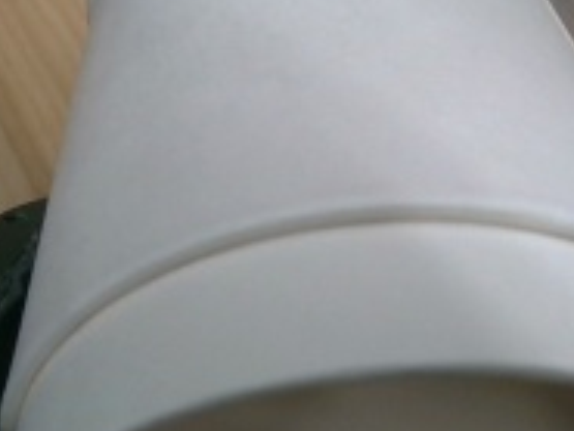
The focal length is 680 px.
The spot at (20, 23) sits 25.7 centimetres from the camera.
The spot at (376, 268) and the spot at (63, 66) differ in depth, and the closer of them is the spot at (376, 268).
The distance between the lens and the spot at (237, 82) is 6.2 centimetres.
Between the spot at (175, 54) and the spot at (63, 66), the distance is 19.5 centimetres.
The range from the camera to the spot at (97, 218) is 6.2 centimetres.
